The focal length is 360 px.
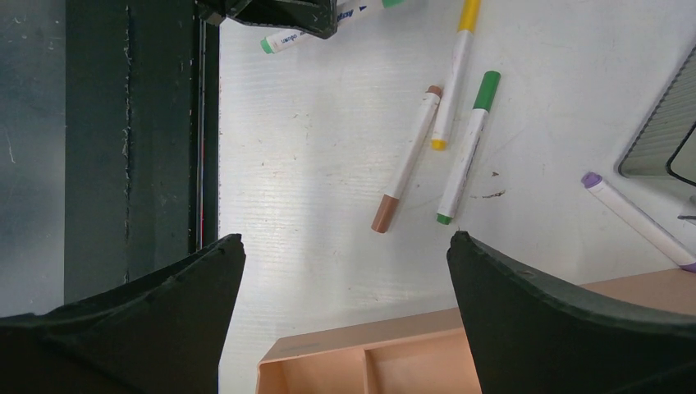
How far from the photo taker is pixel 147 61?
31.8 centimetres

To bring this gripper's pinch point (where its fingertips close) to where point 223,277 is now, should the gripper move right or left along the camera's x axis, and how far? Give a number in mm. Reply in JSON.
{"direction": "left", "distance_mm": 43}

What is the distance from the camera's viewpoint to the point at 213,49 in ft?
1.017

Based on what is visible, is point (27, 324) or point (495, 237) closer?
point (27, 324)

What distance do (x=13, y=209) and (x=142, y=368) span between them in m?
0.391

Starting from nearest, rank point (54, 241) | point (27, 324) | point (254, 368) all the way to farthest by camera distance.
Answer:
1. point (27, 324)
2. point (254, 368)
3. point (54, 241)

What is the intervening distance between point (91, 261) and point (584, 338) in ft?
1.290

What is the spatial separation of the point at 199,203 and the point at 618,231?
344mm

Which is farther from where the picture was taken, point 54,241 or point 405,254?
point 54,241

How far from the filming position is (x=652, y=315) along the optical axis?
6.5 centimetres

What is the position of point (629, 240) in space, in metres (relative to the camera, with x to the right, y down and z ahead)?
(0.214, 0.031, 0.268)

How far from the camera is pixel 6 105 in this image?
34.2 cm

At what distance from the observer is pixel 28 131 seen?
0.339 m

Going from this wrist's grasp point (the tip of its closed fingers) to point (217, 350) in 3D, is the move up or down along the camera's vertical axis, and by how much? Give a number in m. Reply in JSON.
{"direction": "down", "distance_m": 0.033}

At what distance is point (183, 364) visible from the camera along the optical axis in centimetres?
9.5

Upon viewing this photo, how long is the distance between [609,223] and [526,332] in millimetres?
242

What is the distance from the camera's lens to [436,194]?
0.286 metres

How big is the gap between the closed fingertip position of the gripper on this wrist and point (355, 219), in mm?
147

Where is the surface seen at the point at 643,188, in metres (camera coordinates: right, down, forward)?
(0.223, -0.009, 0.265)

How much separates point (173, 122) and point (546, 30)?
12.56 inches

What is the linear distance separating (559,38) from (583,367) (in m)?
0.283

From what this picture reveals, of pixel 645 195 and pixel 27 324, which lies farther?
pixel 645 195

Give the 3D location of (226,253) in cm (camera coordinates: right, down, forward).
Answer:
(-4.4, 1.9, 12.8)

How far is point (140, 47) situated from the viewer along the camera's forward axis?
0.319 meters

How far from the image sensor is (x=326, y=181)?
0.979ft

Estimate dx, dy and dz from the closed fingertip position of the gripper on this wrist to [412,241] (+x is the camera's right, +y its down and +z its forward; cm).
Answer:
(5.4, 1.6, 14.1)

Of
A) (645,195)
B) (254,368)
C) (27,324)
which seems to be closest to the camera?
(27,324)
